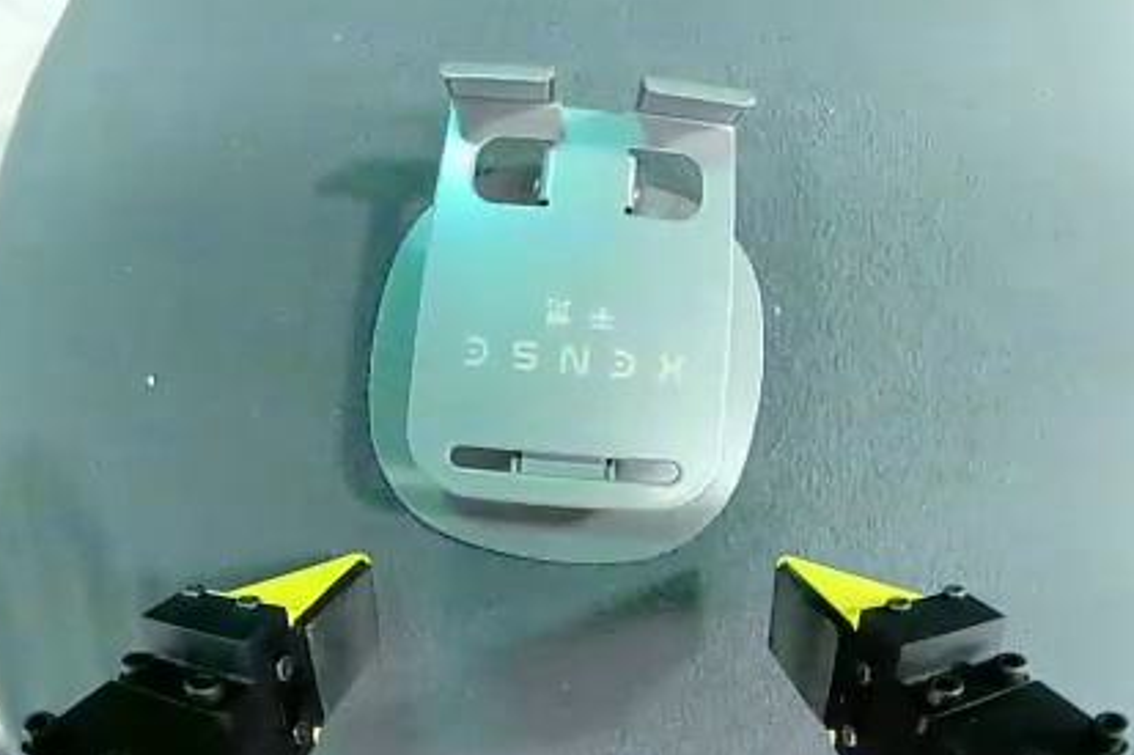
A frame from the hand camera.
A gripper closing on the metal phone stand needs an opening of about 8 cm.
Of the dark table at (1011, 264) and the metal phone stand, the more distant from the viewpoint is the dark table.
The straight-line distance between the dark table and the metal phone stand at (567, 363) is 13 cm.
